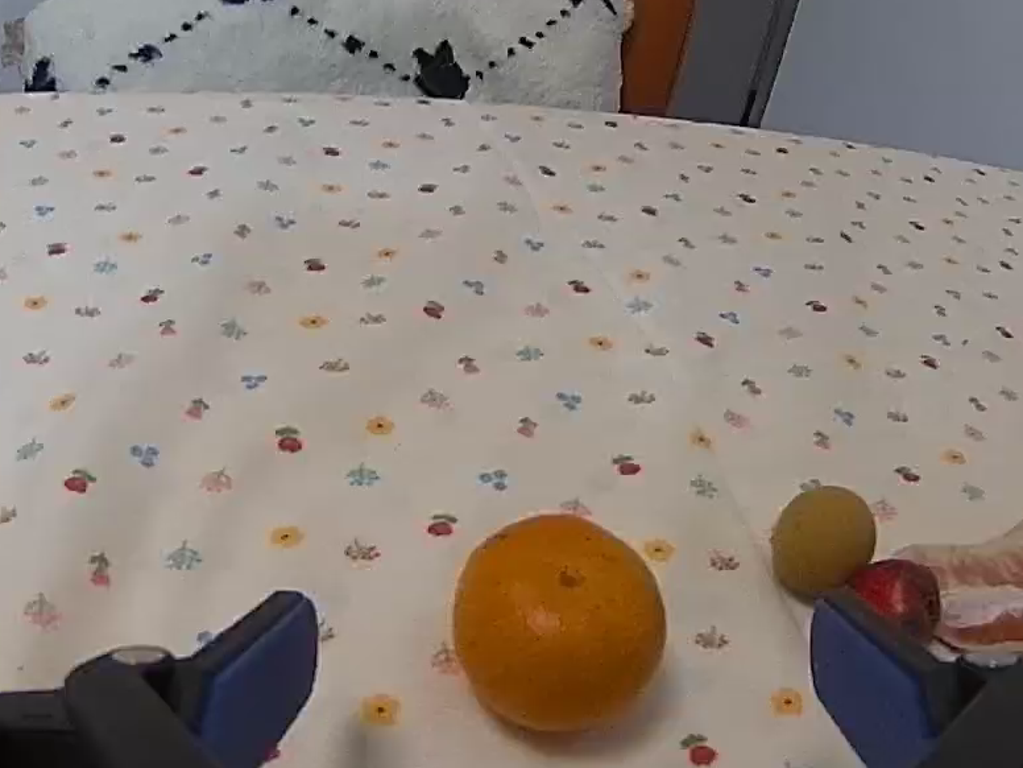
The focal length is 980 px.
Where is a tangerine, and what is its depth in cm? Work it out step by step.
Pixel: (555, 622)
Edges: (558, 513), (558, 731)
Size in the image = 731 - 513 = 218 px
Physical size ≈ 4.2 cm
Depth = focal length · physical size / size in the image = 980 · 4.2 / 218 = 18.9 cm
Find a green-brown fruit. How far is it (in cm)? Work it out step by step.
Pixel: (827, 527)
Edges: (777, 577), (864, 500)
Size in the image = √((864 - 777)² + (577 - 500)²) = 116 px
Physical size ≈ 2.8 cm
Depth = focal length · physical size / size in the image = 980 · 2.8 / 116 = 23.7 cm
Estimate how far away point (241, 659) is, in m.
0.114
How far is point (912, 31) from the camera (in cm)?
150.7
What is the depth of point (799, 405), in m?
0.296
